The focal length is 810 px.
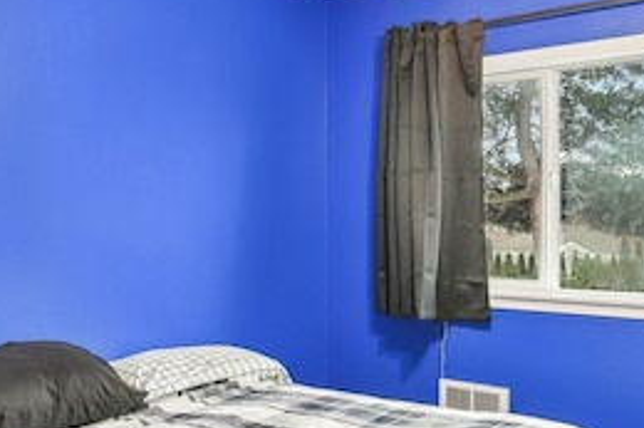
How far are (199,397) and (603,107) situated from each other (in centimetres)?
219

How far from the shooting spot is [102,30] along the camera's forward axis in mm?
3447

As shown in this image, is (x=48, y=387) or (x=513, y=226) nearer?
(x=48, y=387)

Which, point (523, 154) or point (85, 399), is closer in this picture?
point (85, 399)

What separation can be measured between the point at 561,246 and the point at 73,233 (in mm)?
2172

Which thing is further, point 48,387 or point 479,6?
point 479,6

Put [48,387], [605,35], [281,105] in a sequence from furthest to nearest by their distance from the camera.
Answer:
1. [281,105]
2. [605,35]
3. [48,387]

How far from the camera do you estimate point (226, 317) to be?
3.96 m

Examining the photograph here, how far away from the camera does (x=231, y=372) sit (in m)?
3.34

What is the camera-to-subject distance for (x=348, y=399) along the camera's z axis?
2.98m

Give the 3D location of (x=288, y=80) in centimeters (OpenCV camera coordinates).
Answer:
(-16, -70, 429)

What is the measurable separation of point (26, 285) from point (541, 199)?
90.4 inches

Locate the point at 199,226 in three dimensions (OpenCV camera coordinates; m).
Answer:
(-0.56, 0.06, 3.84)

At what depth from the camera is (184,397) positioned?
10.3 feet

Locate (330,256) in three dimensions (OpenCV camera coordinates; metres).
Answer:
(0.06, 0.24, 4.51)

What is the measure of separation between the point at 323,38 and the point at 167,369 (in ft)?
7.10

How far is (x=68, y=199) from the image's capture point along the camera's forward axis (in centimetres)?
331

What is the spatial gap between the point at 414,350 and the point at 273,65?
64.5 inches

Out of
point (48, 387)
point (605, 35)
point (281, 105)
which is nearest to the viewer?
point (48, 387)

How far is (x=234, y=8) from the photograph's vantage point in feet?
13.1

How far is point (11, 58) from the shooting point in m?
3.14

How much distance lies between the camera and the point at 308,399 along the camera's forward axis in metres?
3.00

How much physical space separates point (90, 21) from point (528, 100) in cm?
202
